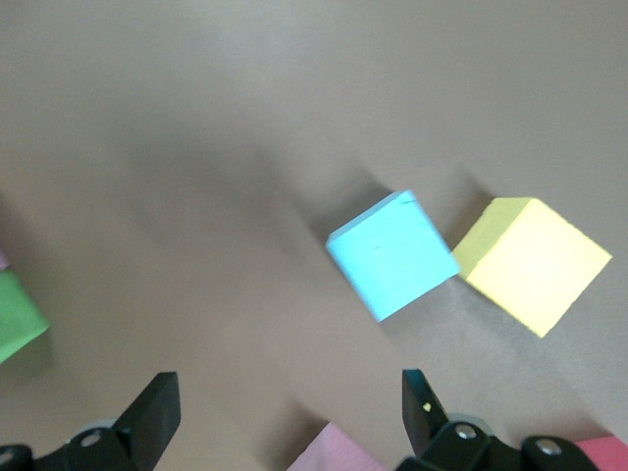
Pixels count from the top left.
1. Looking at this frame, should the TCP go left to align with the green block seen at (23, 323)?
yes
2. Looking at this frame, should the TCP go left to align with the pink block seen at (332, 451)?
no
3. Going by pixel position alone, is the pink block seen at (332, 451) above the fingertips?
no
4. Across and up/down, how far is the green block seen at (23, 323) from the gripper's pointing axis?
left by 22.2 cm, down by 2.5 cm
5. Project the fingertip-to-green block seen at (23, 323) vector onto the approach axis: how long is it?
approx. 13.6 cm
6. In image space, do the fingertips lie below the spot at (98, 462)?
no
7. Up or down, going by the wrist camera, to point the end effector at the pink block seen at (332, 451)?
down
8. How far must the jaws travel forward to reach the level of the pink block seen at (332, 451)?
approx. 12.8 cm
